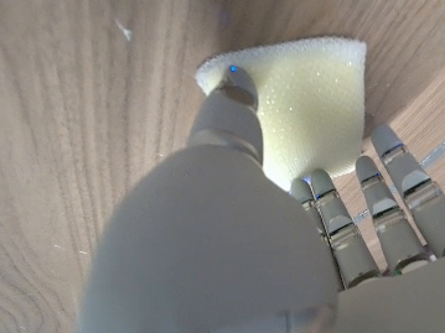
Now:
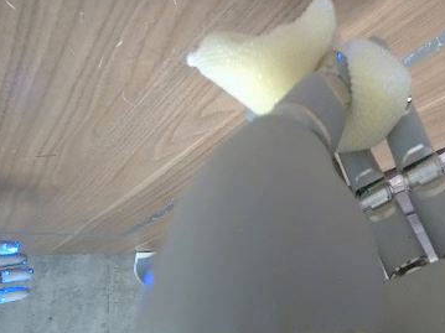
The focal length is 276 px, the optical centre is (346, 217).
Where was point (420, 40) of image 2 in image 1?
[432, 144]
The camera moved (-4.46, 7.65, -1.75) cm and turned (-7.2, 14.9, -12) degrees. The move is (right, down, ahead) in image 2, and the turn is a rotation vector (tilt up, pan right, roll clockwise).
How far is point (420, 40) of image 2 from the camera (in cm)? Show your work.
In image 1: (432, 144)
Lens distortion: small, but non-square pixels can throw off triangulation
Depth: about 26.1 cm
